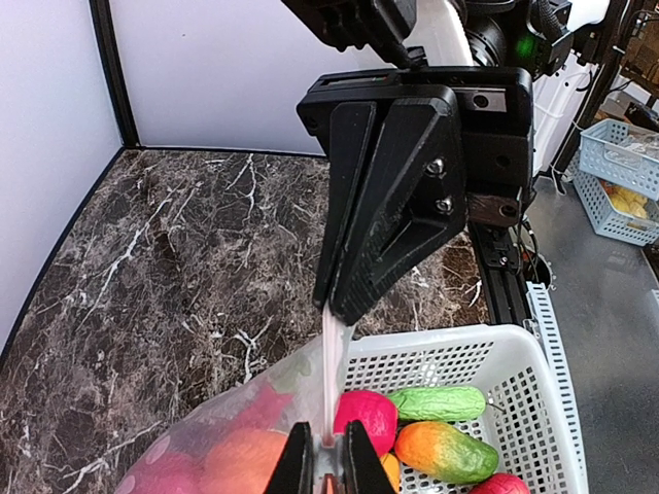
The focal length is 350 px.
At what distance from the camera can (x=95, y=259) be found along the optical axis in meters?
0.487

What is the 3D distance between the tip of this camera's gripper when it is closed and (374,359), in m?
0.240

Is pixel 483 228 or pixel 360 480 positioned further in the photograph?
pixel 483 228

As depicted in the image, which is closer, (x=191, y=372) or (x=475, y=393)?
(x=475, y=393)

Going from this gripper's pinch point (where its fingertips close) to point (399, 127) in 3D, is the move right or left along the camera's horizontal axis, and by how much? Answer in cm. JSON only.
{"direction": "right", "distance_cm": 2.4}

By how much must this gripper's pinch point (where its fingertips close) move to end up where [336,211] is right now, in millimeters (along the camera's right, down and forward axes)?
(3, -66, 26)

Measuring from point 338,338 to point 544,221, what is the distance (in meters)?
0.676

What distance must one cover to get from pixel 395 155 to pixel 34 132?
60.6cm

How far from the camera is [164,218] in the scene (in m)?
0.553

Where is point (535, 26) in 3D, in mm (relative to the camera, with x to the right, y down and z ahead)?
(125, -129, 150)

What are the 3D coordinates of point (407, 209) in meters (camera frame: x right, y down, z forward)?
(0.036, -0.016, 0.144)

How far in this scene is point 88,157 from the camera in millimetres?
589

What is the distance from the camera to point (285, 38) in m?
0.564

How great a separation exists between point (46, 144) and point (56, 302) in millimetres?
269

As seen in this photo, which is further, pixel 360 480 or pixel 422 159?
pixel 422 159

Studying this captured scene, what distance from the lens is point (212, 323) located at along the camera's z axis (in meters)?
0.440

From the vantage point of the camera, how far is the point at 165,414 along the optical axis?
0.356 m

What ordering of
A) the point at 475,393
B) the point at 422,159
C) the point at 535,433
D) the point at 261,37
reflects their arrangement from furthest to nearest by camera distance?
the point at 261,37 > the point at 475,393 > the point at 535,433 > the point at 422,159

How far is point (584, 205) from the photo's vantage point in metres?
0.654

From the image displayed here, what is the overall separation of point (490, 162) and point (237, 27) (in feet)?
1.977

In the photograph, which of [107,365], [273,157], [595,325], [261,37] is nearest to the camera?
[107,365]

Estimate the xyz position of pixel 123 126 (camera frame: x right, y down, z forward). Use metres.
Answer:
(-0.449, -0.278, 0.684)

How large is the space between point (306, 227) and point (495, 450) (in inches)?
16.26

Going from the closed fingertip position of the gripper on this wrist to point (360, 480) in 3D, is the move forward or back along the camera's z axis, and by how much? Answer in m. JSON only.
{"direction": "back", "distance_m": 0.030}

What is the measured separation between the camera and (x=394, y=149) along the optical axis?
0.112 m

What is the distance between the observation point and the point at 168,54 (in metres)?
0.585

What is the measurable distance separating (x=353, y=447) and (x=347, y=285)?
0.051m
